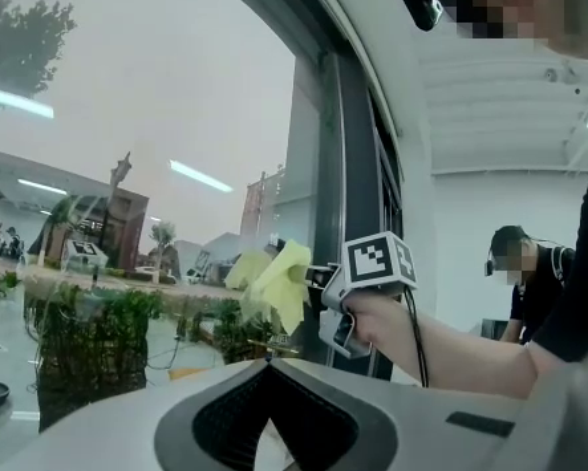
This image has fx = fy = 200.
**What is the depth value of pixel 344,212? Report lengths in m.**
0.700 metres.

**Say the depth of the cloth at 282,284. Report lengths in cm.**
34.4 centimetres.

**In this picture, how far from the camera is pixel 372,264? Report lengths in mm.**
244 millimetres.

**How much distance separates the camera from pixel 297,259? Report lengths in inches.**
13.6 inches.

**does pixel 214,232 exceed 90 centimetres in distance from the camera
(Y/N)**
N.

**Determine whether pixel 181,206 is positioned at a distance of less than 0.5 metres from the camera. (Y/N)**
Y.

